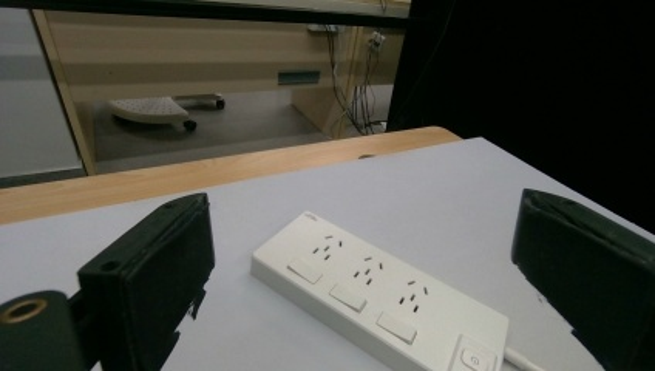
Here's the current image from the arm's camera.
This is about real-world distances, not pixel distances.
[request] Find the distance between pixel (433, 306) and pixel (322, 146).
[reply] 35.5 centimeters
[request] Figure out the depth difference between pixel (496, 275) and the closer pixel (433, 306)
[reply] 7.4 centimeters
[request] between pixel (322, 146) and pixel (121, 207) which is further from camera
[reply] Pixel (322, 146)
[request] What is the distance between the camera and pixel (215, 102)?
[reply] 208.5 centimeters
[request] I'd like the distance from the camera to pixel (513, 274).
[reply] 35.8 centimeters
